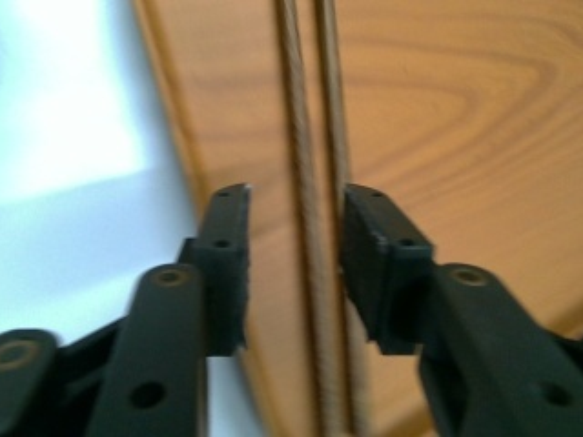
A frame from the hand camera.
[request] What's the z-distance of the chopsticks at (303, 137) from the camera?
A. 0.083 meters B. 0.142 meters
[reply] B. 0.142 meters
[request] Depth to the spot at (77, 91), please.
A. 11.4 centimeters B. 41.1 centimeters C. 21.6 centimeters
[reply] A. 11.4 centimeters
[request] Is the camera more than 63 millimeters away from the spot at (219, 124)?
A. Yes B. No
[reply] A. Yes
